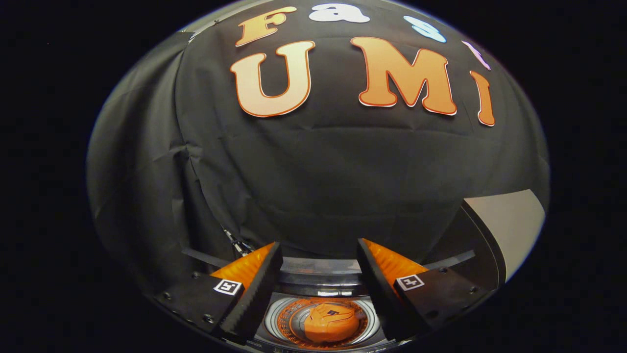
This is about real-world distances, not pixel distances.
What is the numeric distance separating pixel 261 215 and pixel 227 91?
0.650 m

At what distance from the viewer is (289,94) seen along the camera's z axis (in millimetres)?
435

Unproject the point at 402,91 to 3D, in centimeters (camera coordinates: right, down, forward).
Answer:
(26.7, -31.4, 36.9)

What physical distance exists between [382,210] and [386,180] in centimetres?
15.1

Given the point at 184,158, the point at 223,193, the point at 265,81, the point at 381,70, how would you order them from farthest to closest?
the point at 223,193, the point at 184,158, the point at 265,81, the point at 381,70

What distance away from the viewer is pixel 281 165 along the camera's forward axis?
560mm

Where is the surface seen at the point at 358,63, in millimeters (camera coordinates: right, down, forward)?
(129, -417, 350)

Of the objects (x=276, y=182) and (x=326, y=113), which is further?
(x=276, y=182)

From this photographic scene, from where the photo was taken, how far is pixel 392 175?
515 millimetres

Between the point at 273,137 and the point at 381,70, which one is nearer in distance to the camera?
the point at 381,70

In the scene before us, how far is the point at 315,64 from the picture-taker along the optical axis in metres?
0.372

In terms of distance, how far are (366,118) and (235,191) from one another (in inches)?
25.17

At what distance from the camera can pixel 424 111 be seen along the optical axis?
0.388m

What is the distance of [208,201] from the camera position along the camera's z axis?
0.629m

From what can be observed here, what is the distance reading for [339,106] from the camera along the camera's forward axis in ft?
1.425

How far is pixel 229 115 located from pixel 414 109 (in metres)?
0.672

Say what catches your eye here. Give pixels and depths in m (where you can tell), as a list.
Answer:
- booth wall (314,186): 0.578 m
- bundled orange garment (330,322)

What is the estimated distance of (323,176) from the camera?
55.5 centimetres
